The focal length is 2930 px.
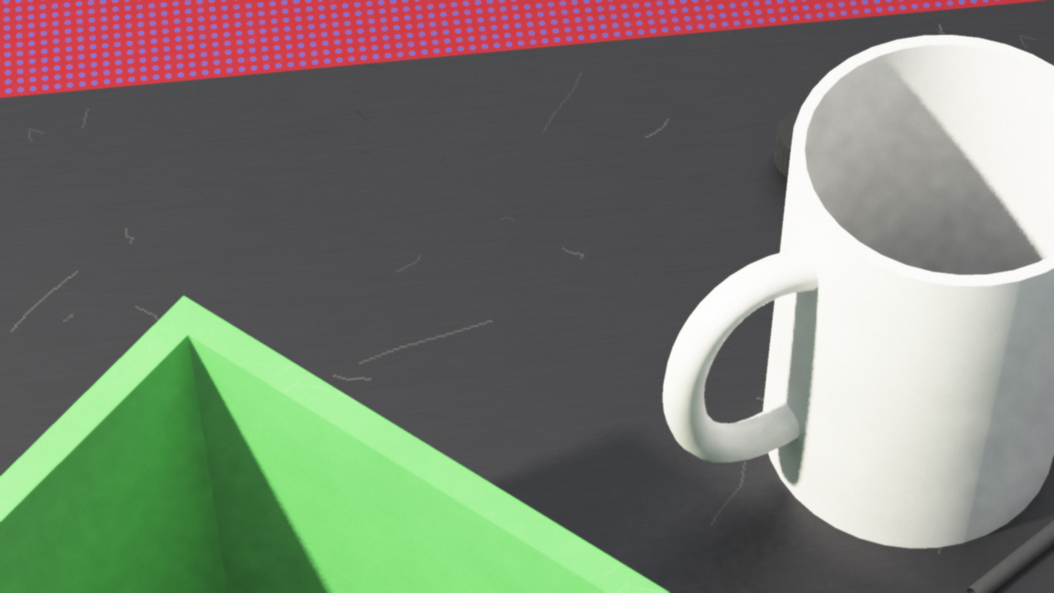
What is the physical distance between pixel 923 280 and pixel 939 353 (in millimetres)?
27

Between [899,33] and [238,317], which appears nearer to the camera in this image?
[238,317]

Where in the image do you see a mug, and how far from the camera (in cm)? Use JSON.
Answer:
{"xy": [886, 343], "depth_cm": 69.0}

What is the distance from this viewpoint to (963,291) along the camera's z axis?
2.192ft

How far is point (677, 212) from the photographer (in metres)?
0.82

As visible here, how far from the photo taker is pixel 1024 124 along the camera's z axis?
2.375ft

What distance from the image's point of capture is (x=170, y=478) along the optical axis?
674mm

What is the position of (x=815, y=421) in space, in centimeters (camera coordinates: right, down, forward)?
(7.2, 3.1, 73.2)

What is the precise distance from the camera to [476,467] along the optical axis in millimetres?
769

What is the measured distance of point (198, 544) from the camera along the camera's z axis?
2.307 ft

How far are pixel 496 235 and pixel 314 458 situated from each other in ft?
0.59

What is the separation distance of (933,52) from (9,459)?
26.3 centimetres

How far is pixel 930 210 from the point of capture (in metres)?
0.76

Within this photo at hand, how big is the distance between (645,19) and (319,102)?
4.195ft

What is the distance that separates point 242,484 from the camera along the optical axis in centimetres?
68.2

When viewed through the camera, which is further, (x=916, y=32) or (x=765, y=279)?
(x=916, y=32)

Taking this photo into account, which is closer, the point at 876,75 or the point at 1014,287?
the point at 1014,287

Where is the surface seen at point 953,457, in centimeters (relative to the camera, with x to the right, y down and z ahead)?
(10.5, 4.0, 72.1)
